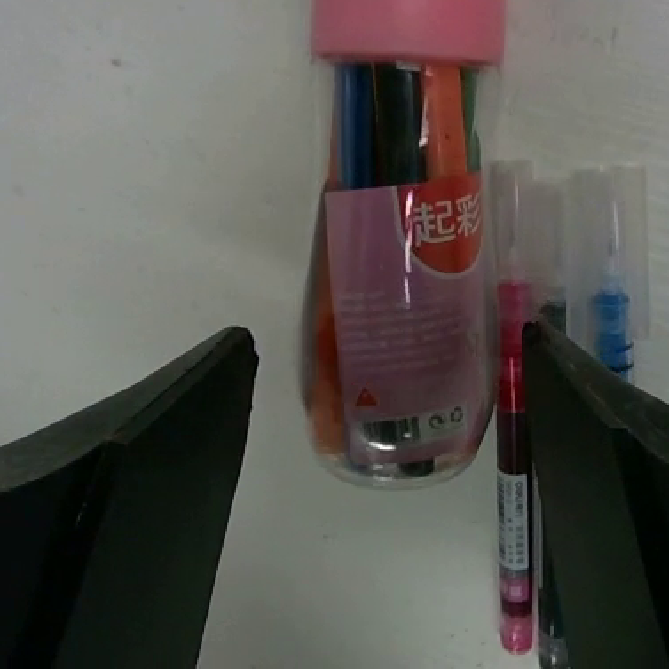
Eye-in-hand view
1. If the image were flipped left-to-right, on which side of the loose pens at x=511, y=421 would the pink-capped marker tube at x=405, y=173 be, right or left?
right
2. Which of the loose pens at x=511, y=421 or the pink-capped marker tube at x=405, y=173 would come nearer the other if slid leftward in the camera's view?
the loose pens
